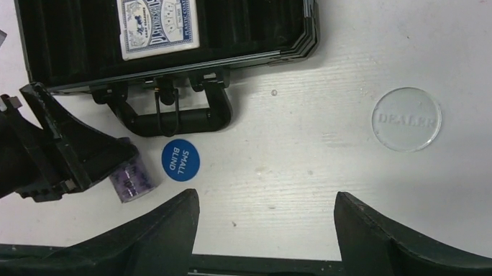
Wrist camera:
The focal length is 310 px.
Sideways distance, fingertips to the black case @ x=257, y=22, in millimeters?
=> left: 9 mm
By how much should the gripper move forward to bring its tips level with the black case, in millimeters?
=> 197 mm
I'm aiming for the blue disc: left or right from here?
=> left
Determine the axial distance between the fingertips and the blue disc. Give it in millimeters.
=> 150 mm
